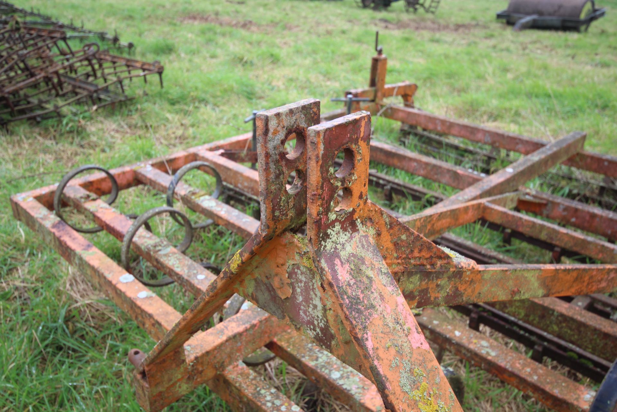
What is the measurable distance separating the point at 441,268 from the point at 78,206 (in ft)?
6.15

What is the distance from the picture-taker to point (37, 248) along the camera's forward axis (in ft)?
9.50

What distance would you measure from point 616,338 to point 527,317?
0.31 m

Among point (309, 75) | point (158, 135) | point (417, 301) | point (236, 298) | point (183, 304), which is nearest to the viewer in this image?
point (417, 301)

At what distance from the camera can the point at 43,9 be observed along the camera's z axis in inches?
374

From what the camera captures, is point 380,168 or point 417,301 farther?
point 380,168

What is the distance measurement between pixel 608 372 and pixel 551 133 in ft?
13.7

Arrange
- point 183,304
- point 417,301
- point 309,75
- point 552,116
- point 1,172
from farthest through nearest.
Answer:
point 309,75
point 552,116
point 1,172
point 183,304
point 417,301

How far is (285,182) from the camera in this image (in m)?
0.90

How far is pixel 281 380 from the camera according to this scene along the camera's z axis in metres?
2.13

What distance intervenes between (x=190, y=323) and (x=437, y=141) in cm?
388

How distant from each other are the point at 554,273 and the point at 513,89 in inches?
210

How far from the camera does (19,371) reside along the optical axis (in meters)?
2.07

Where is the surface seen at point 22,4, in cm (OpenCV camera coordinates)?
(-585, -412, 995)

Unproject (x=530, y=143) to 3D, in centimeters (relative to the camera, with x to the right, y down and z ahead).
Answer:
(152, -42, 333)

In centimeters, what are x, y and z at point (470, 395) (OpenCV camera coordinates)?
(69, 81, 208)

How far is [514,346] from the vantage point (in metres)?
2.44

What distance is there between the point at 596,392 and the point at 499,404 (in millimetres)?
594

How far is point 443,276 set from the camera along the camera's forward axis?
1198 mm

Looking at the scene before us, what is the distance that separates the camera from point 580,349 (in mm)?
2141

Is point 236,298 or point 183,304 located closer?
point 236,298

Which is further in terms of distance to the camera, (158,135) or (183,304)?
(158,135)

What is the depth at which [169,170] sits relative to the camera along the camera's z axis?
283cm
